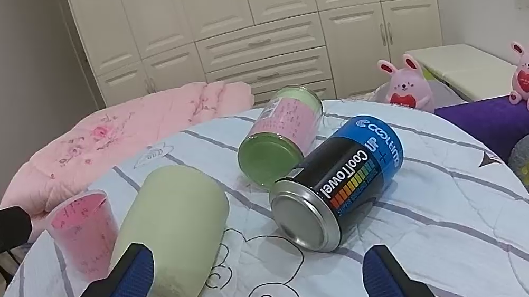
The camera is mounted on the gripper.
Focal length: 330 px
1. How wide does the blue can measure?
Roughly 6 cm.
2. How far is the blue can at 319,202 to the pink translucent cup at 82,226?
Roughly 19 cm.
3. How far is the pink translucent cup from me, looking through this camera?
I'd estimate 23 cm.
4. what depth is the blue can at
21 cm or so.
